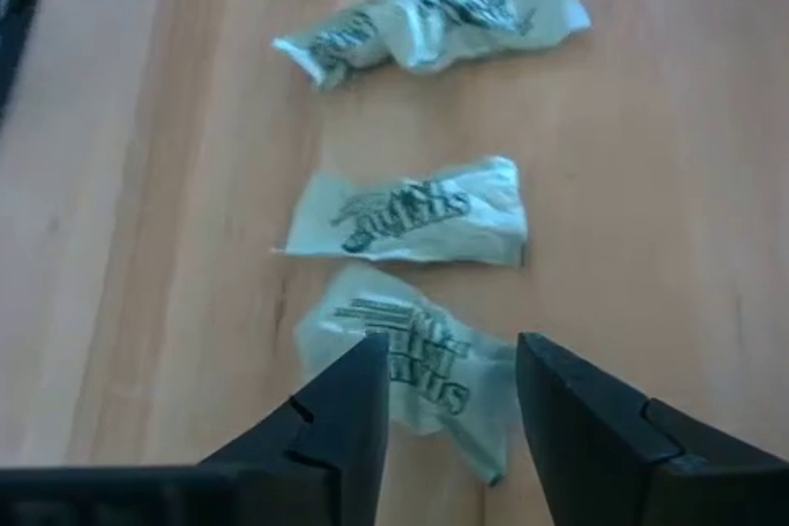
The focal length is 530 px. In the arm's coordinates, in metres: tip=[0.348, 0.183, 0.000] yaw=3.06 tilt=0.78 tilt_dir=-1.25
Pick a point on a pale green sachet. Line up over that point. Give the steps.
Pale green sachet: pixel (447, 216)
Spot straight below the gripper: (466, 362)
Offset right in the picture ≈ -0.004 m
Offset up in the picture ≈ 0.034 m
Picture right, in the arm's axes = (cos(yaw), sin(yaw)) = (cos(3.06), sin(3.06)) = (-0.997, 0.082)
Picture up, in the arm's axes = (-sin(yaw), cos(yaw)) = (-0.082, -0.997)
Move = offset right · picture right + offset up · picture up = -0.004 · (-0.997, 0.082) + 0.034 · (-0.082, -0.997) = (0.001, -0.034) m
Goal = tip + move = (0.348, 0.183) + (0.001, -0.034) = (0.349, 0.149) m
Length of the move = √(0.001² + (-0.034)²) = 0.034 m
Lined up to begin with (within 0.02 m)? 0.034 ≥ 0.02, so no
